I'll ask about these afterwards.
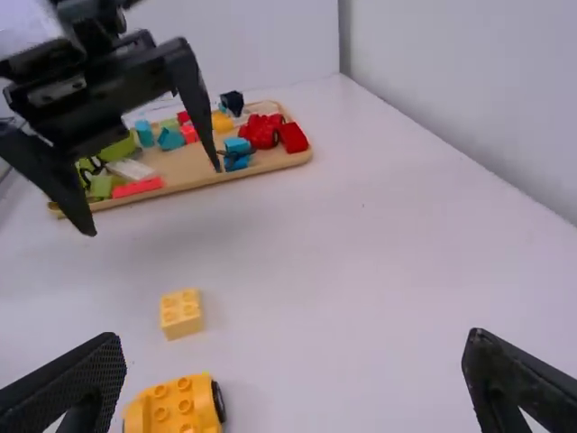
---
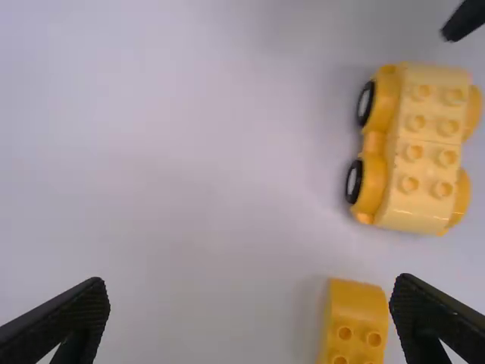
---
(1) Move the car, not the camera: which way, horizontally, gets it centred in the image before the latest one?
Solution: Right
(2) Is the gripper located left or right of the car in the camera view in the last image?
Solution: Left
